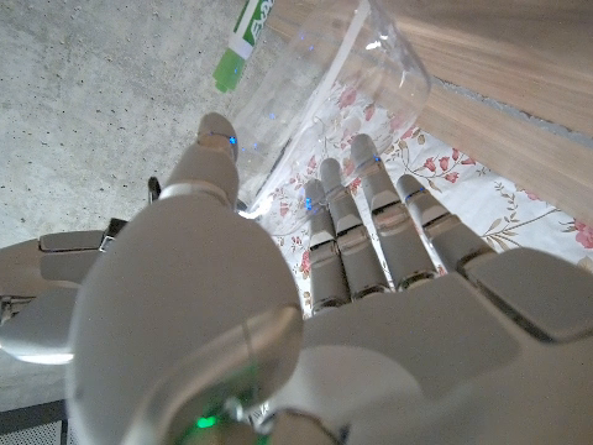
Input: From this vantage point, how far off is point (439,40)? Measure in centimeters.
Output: about 20.5 cm
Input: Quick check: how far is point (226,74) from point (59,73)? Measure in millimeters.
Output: about 652 mm
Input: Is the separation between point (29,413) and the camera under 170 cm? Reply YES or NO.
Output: YES
